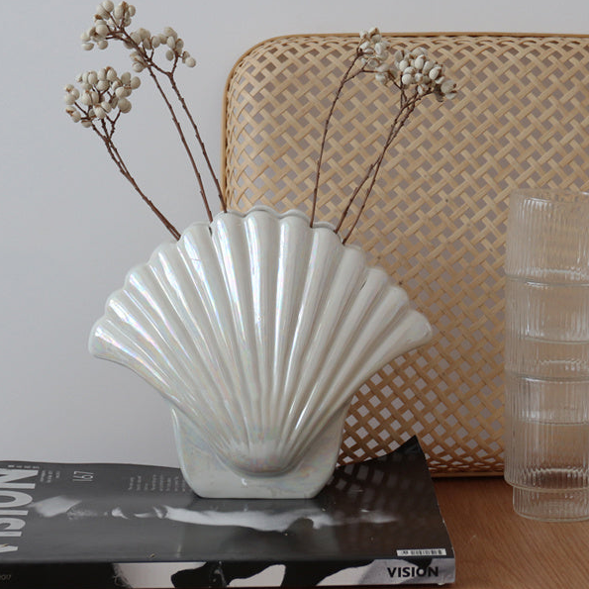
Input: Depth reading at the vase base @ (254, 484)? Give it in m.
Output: 0.866
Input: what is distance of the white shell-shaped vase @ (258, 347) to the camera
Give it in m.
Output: 0.843
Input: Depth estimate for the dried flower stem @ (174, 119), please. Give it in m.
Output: 0.903
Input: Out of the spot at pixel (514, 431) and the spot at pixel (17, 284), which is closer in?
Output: spot at pixel (514, 431)
